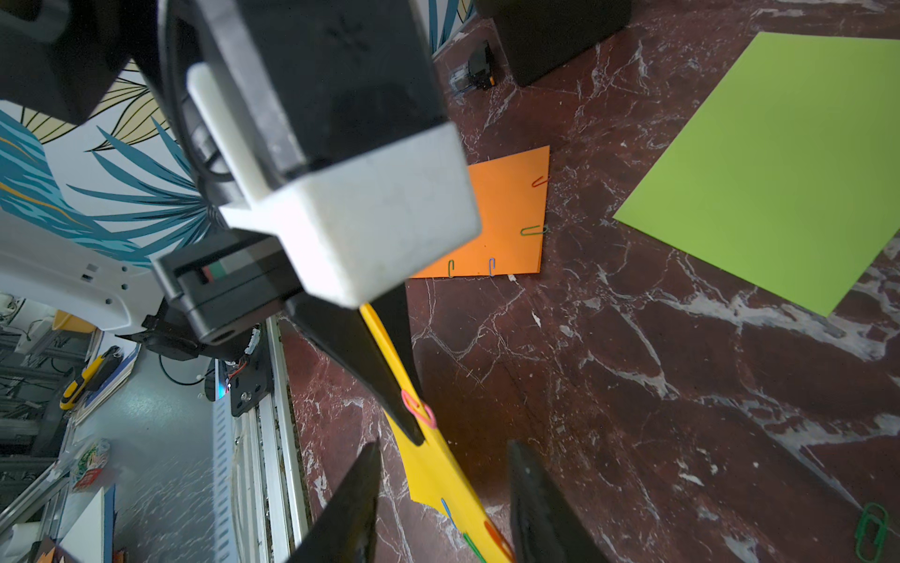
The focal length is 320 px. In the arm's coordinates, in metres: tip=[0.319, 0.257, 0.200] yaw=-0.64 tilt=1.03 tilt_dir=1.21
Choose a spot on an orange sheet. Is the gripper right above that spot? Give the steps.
Orange sheet: pixel (507, 180)
Going straight down, the gripper lands at: (545, 462)
Offset right in the picture ≈ -0.003 m
Offset up in the picture ≈ 0.270 m
Picture right, in the arm's axes = (cos(yaw), sin(yaw)) = (cos(-0.64), sin(-0.64)) = (0.802, -0.597)
Picture up, in the arm's axes = (-sin(yaw), cos(yaw)) = (0.597, 0.802)
Move = offset right * picture right + offset up * picture up = -0.003 * (0.802, -0.597) + 0.270 * (0.597, 0.802) = (0.159, 0.218) m
Goal = tip + move = (0.319, 0.257) + (0.159, 0.218) = (0.478, 0.475) m
Distance to move = sqrt(0.159^2 + 0.218^2) = 0.270 m
Lined up (within 0.02 m)? 0.270 >= 0.02, so no
